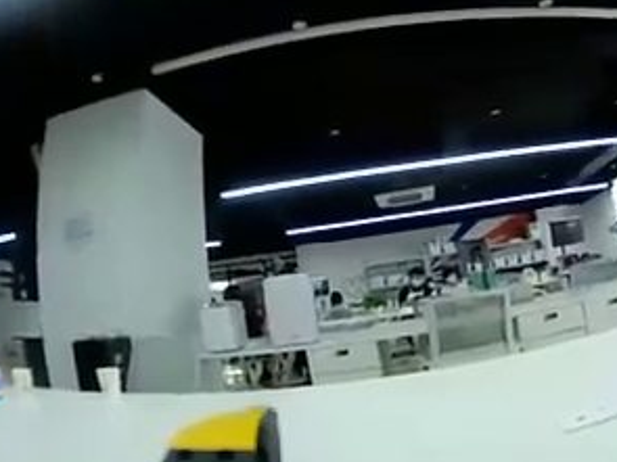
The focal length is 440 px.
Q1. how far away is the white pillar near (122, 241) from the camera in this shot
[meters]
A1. 2.82 meters

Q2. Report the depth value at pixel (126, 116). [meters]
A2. 2.98 meters

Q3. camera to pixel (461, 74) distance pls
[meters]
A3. 3.29 meters

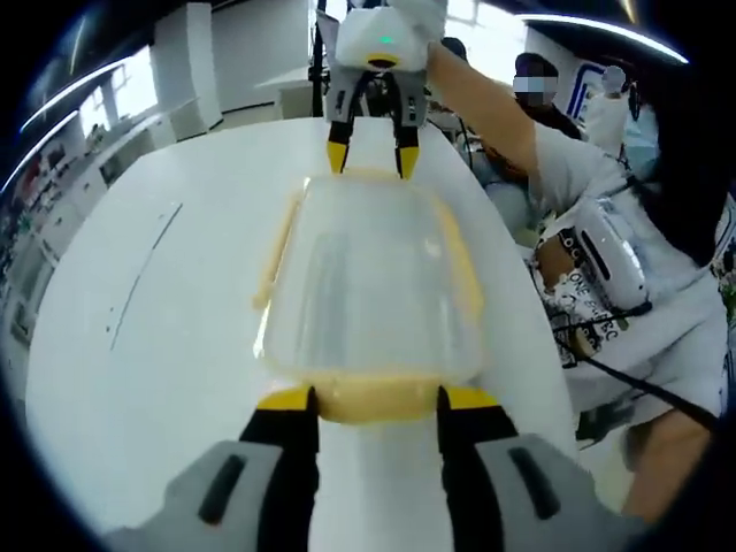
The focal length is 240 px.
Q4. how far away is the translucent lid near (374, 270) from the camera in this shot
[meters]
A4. 0.23 meters

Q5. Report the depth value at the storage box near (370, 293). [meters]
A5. 0.22 meters

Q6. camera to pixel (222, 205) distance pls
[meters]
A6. 0.33 meters

